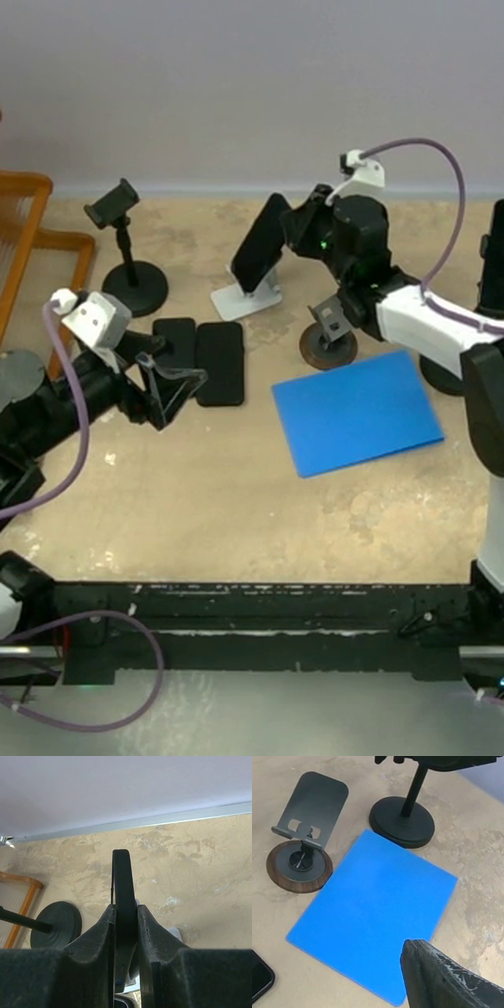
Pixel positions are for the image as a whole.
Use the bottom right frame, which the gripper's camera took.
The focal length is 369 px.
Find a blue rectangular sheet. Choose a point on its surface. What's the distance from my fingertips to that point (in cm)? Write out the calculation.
Where the fingertips would meet: at (324, 948), depth ≈ 14.8 cm
Blue rectangular sheet: at (373, 913), depth ≈ 49.6 cm
Forward = object depth − fingertip depth = 49.6 − 14.8 = 34.8 cm
Right of the fingertips ≈ 4.8 cm
Down from the fingertips ≈ 1.1 cm
Straight-line distance = √(forward² + right² + down²) = √(34.8² + 4.8² + 1.1²) = 35.1 cm
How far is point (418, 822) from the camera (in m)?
0.614
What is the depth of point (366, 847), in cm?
55.7
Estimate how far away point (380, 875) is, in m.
0.533
